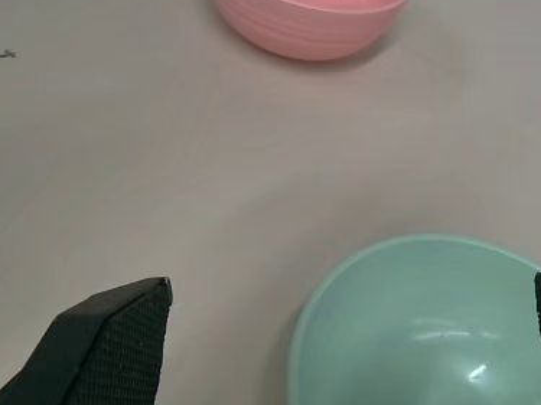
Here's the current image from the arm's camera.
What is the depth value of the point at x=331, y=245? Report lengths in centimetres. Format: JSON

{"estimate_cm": 26.2}

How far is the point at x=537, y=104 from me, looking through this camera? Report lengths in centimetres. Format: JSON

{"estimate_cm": 37.9}

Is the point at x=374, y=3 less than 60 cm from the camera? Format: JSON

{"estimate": true}

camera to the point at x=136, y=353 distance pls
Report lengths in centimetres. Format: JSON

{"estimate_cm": 8.4}

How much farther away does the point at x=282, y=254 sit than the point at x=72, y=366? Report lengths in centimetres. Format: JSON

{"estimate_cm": 18.6}

